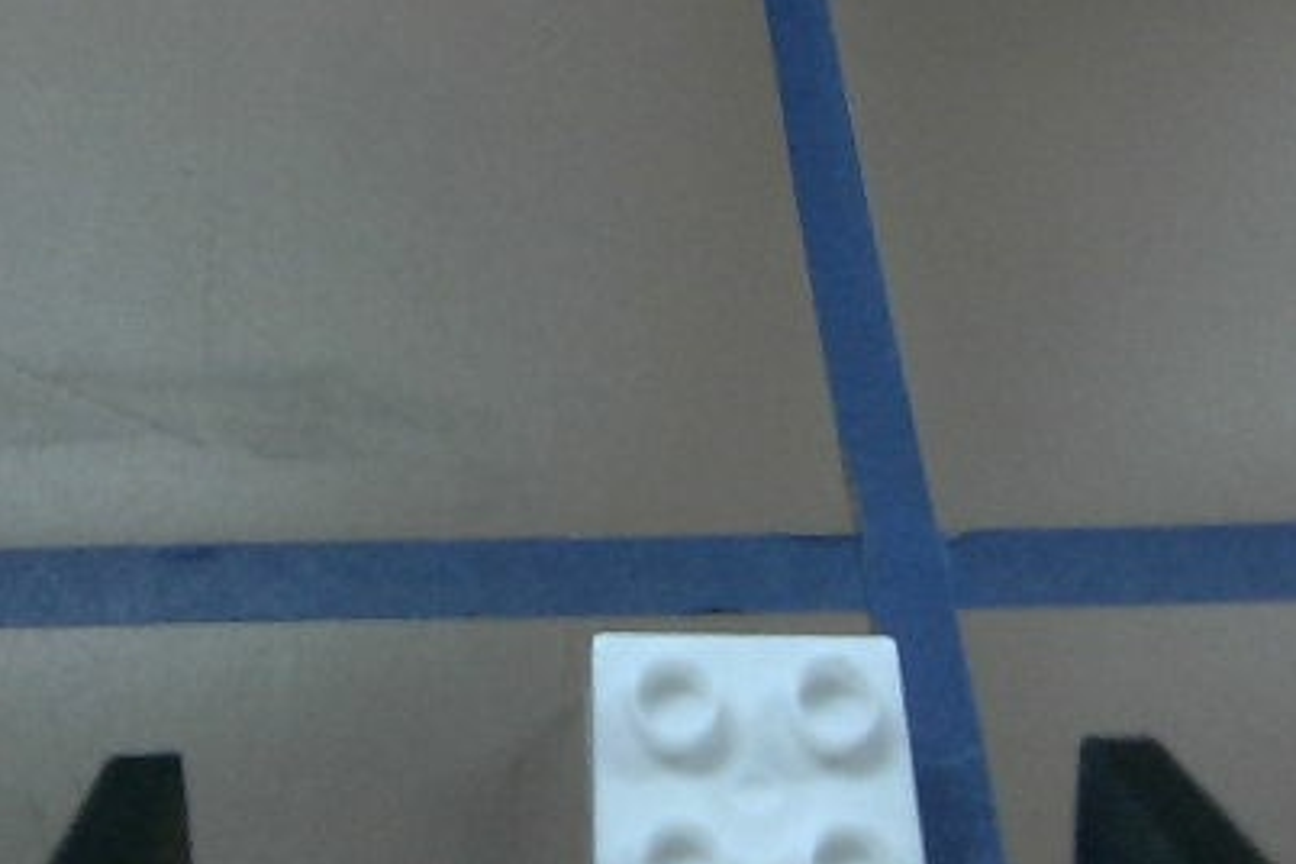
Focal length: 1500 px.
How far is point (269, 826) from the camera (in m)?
0.17
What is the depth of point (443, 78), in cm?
22.8
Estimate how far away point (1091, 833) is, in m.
0.14
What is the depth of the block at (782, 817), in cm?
14.9
